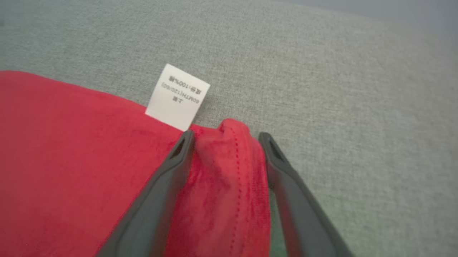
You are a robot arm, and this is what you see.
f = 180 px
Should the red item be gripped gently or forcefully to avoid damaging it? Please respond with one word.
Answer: Gently
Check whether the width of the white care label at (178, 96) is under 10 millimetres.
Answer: no
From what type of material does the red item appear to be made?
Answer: Soft woven or knitted fabric
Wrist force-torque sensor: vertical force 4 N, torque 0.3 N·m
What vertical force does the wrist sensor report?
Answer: 4 N
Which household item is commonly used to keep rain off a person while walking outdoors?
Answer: An umbrella
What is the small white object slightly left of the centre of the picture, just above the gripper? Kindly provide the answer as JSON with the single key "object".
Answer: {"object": "label"}
